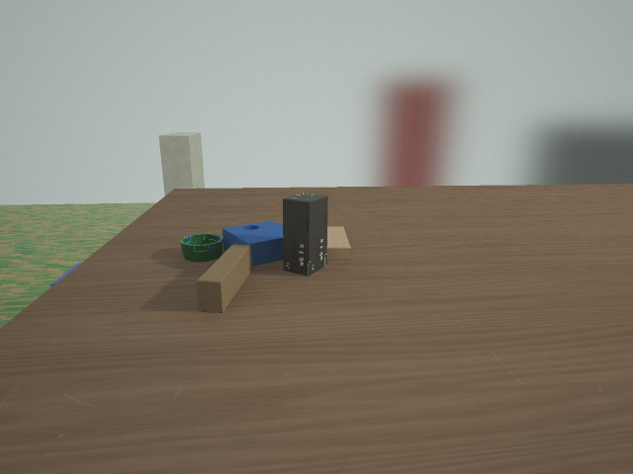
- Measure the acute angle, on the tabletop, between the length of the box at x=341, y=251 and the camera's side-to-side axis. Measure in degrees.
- Approximately 89 deg
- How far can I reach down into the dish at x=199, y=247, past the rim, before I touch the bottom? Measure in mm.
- Approximately 19 millimeters
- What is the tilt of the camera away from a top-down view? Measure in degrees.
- Approximately 73 deg
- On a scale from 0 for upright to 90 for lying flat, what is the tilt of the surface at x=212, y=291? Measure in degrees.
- Approximately 0 deg
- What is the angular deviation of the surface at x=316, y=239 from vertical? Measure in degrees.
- Approximately 0 deg
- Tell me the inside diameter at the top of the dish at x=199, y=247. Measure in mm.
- Approximately 46 millimeters
